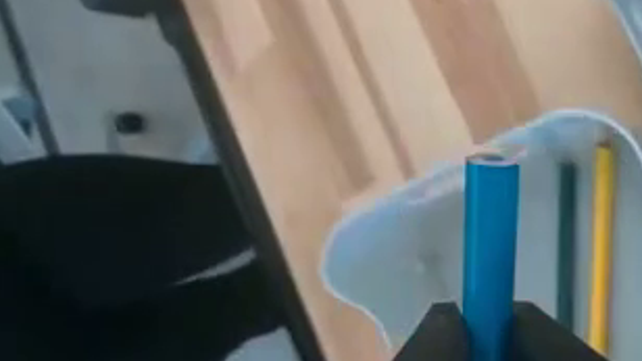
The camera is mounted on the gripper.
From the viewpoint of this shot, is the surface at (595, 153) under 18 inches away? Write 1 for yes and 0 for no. 1
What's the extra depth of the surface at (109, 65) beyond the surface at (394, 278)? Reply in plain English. My estimate is 60.6 inches.
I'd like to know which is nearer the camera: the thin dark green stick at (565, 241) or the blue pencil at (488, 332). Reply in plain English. It's the blue pencil.
